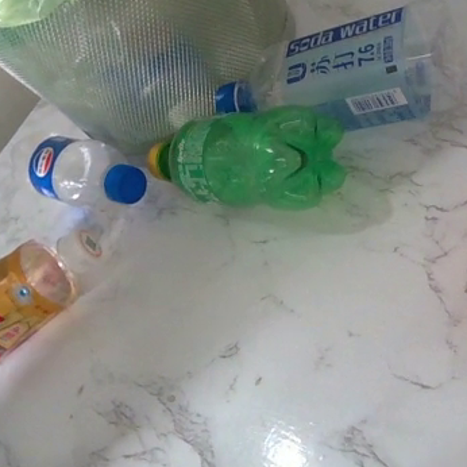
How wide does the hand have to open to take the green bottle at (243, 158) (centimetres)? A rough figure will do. Approximately 6 cm.
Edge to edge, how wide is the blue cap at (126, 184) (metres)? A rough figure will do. Approximately 0.03 m.
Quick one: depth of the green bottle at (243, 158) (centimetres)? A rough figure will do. Approximately 31 cm.
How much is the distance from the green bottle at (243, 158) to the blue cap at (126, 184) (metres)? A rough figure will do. Approximately 0.13 m.
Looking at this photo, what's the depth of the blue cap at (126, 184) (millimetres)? Approximately 406 mm.
